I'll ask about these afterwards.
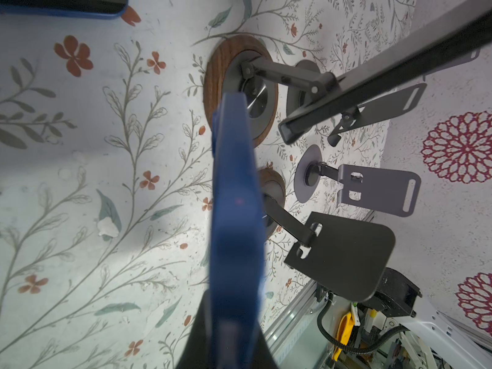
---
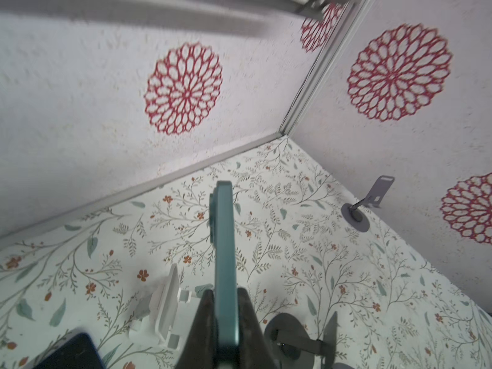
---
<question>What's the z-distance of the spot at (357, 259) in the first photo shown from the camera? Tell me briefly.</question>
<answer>Maybe 0.188 meters.</answer>
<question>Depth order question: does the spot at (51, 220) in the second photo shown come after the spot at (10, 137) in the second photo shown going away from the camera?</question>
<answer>Yes.</answer>
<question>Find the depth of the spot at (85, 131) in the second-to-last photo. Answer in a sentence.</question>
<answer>The spot at (85, 131) in the second-to-last photo sits about 0.112 meters away.</answer>
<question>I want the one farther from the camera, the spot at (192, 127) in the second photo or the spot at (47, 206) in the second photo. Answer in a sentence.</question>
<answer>The spot at (192, 127) in the second photo is deeper.</answer>
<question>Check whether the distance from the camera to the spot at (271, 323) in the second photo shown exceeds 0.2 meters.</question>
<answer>Yes.</answer>
